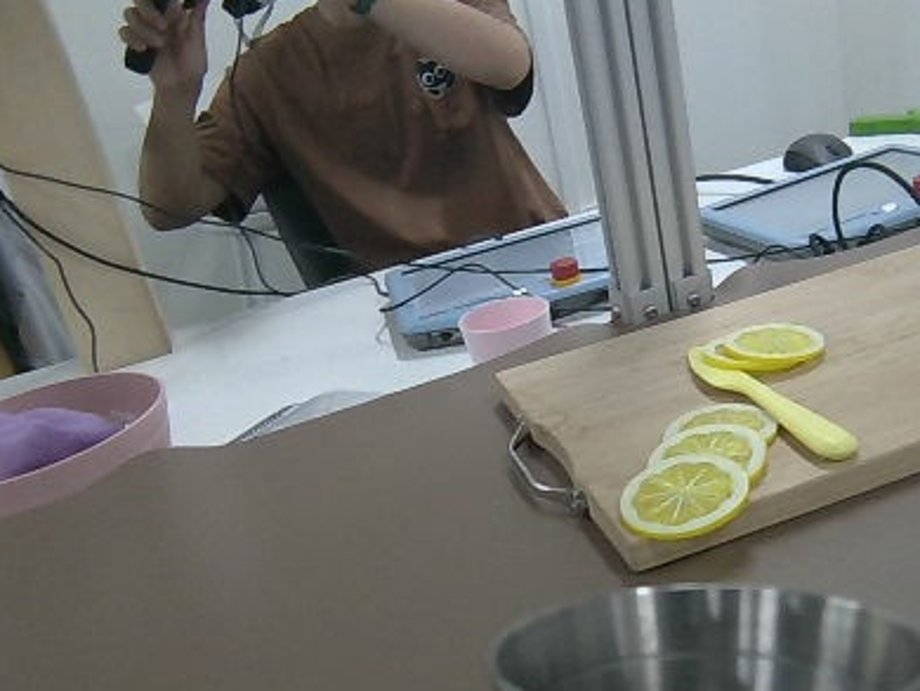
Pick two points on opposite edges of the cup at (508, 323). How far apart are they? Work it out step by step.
Actual size ~ 7.4 cm
Endpoints: (463, 339), (550, 310)
Size in the image = sqrt((550 - 463)**2 + (339 - 310)**2) = 92 px
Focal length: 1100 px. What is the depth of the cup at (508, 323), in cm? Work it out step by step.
Distance = focal length * actual size / size in the image = 1100 * 7.4 / 92 = 88.5 cm
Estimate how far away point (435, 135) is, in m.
1.587
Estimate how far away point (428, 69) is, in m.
1.537
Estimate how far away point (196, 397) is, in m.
1.091
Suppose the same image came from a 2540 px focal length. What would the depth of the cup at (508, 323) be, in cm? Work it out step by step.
Distance = focal length * actual size / size in the image = 2540 * 7.4 / 92 = 204.3 cm
